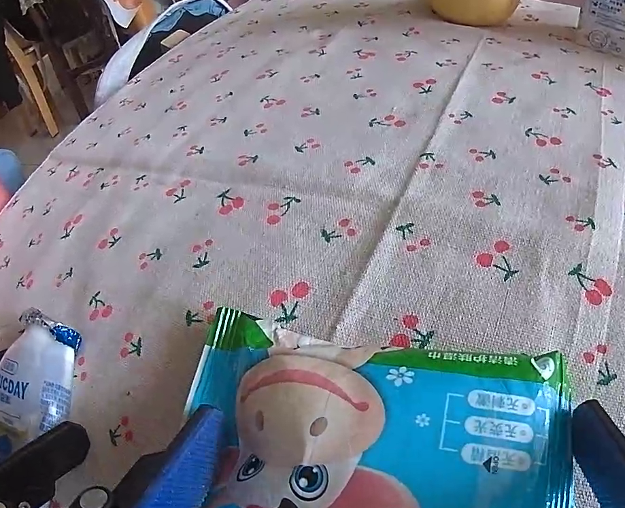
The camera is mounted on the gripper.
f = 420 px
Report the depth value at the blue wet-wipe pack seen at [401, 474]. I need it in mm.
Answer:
85
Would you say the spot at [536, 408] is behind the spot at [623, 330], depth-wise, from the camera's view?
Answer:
no
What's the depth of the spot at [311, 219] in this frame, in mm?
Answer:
170
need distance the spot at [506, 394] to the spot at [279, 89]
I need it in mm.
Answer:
223
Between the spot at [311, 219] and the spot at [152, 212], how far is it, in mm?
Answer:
87
